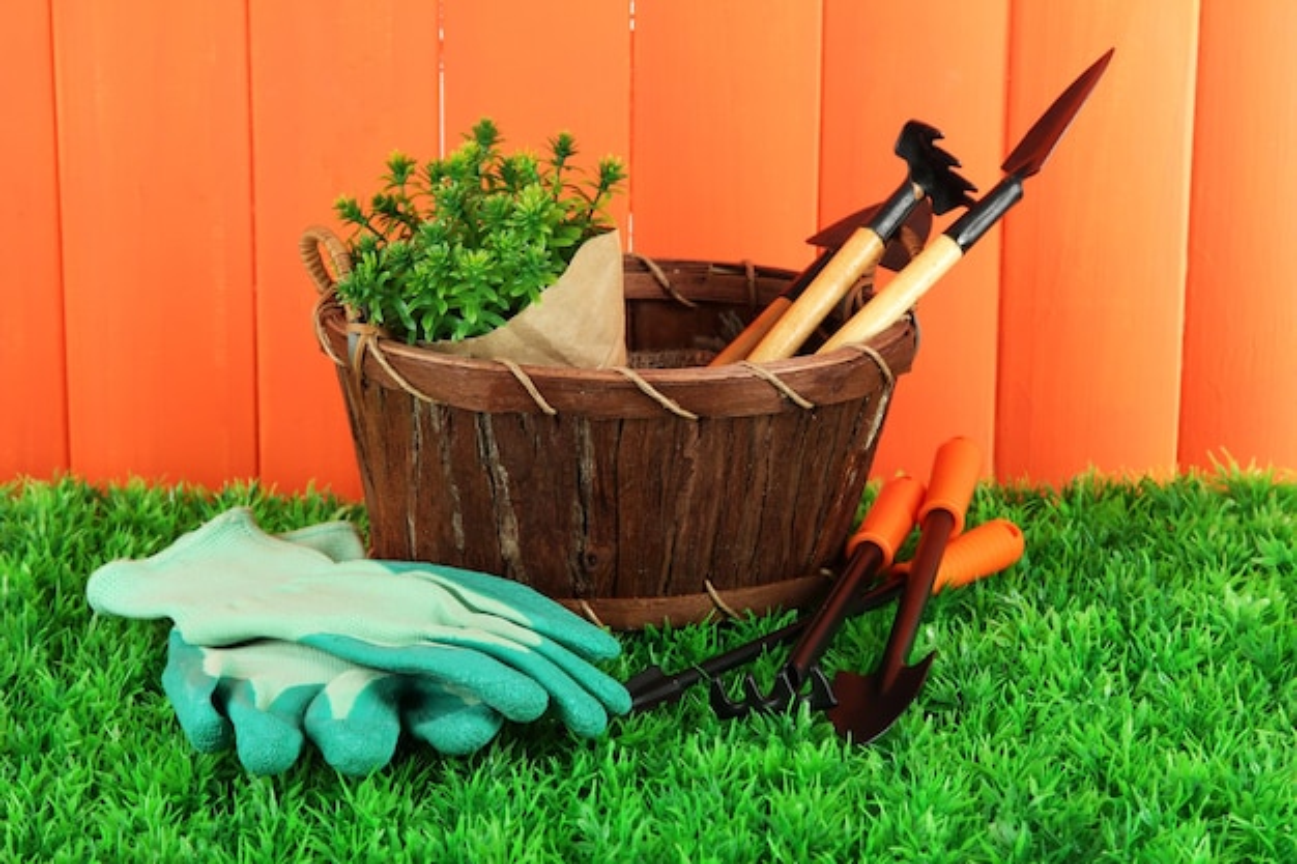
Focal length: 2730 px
**what is distance between the teal gardening glove near [373, 616] and the garden trowel near [972, 218]
(in feet)**
1 ft

**What's the z-distance of the wooden barrel planter from the camera, in feet?**
4 ft

